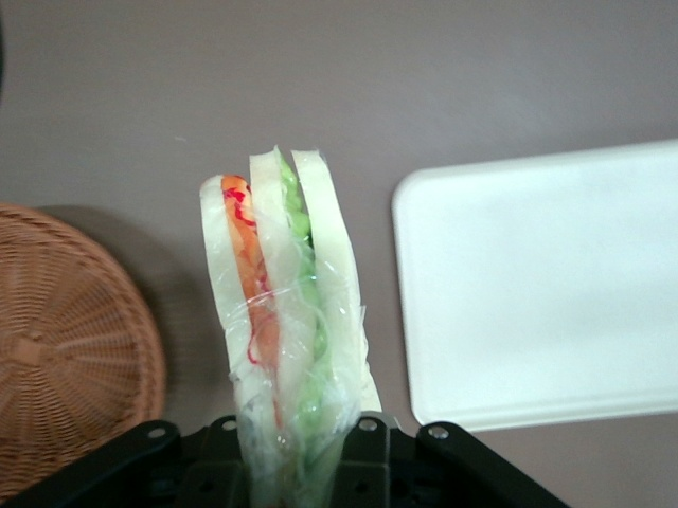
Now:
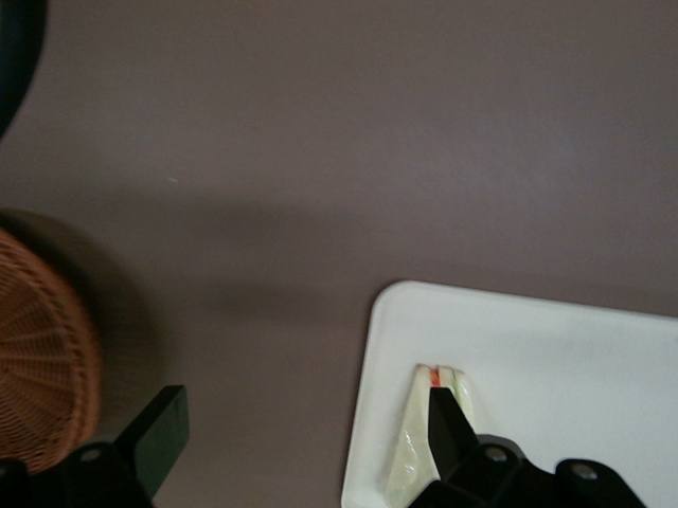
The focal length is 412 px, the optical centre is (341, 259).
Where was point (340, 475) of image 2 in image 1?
[406, 387]
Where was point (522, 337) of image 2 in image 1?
[542, 200]
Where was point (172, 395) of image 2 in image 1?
on the gripper
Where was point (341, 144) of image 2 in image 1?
[325, 63]
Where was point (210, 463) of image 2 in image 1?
hidden
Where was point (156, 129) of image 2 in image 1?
[155, 96]
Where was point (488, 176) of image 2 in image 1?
[467, 56]
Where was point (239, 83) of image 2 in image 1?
[220, 32]
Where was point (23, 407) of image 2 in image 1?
[94, 391]
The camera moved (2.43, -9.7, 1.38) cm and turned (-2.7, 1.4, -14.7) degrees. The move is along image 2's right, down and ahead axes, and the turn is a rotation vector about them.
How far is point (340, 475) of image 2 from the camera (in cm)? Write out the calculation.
Match in image 1: (406, 387)
Lens distortion: small
Corrected for the turn = (406, 387) rotated by (2.7, -1.4, 14.7) degrees = (363, 377)
Parallax in y = 377 - 475 = -98 px
Pixels from centre = 377 - 259 = 118 px
Depth = (focal length * move down - pixels from centre * move ahead) / parallax = (412 * (-9.7) - 118 * 1.38) / (-98) = (-3996.4 - 162.84) / (-98) = -4159.24 / (-98) = 42.4 cm
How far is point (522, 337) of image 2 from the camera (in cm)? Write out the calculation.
Match in image 1: (542, 200)
Lens distortion: small
Corrected for the turn = (542, 200) rotated by (2.7, -1.4, 14.7) degrees = (541, 233)
Parallax in y = 233 - 337 = -104 px
Pixels from centre = 233 - 259 = -26 px
Depth = (focal length * move down - pixels from centre * move ahead) / parallax = (412 * (-9.7) - (-26) * 1.38) / (-104) = (-3996.4 - (-35.88)) / (-104) = -3960.52 / (-104) = 38.1 cm
